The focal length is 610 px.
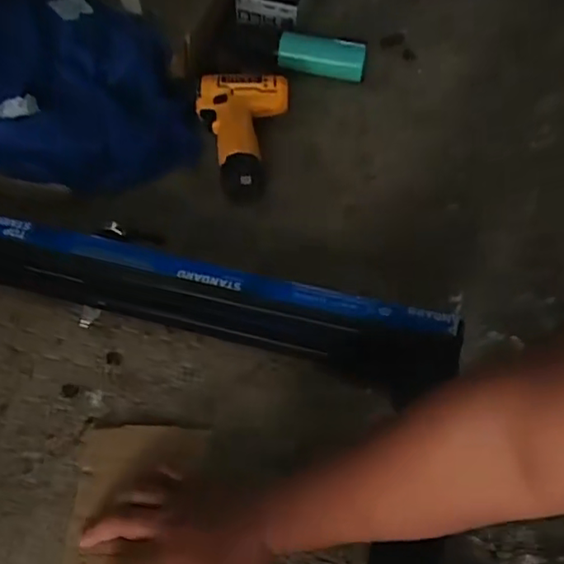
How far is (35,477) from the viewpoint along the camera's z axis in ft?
1.761

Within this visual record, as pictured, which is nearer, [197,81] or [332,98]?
[197,81]

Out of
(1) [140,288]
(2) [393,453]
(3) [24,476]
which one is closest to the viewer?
(2) [393,453]

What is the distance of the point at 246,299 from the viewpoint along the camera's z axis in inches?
23.29

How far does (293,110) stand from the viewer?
80.4 centimetres

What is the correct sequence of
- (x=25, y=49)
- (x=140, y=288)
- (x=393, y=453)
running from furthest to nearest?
1. (x=25, y=49)
2. (x=140, y=288)
3. (x=393, y=453)

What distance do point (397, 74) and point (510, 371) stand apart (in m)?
0.647

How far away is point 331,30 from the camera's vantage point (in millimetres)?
1047

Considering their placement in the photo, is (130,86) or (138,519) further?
(130,86)

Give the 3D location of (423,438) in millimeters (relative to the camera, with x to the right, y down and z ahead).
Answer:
(86, 95, 363)

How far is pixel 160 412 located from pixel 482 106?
776mm

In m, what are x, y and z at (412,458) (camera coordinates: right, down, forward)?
(0.081, 0.109, 0.369)

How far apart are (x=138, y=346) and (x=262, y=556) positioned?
25.4 cm

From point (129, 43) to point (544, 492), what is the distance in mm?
677

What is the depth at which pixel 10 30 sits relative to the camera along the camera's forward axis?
0.750 meters

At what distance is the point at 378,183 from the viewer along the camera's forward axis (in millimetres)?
800

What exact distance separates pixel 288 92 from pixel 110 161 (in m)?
0.245

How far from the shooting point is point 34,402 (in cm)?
58.5

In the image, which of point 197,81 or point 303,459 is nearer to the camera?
point 303,459

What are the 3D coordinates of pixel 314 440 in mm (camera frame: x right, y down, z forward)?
(32, 157, 592)

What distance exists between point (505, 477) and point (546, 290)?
0.430m

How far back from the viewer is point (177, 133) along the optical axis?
74.5cm

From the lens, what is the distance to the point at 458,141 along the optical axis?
860 mm
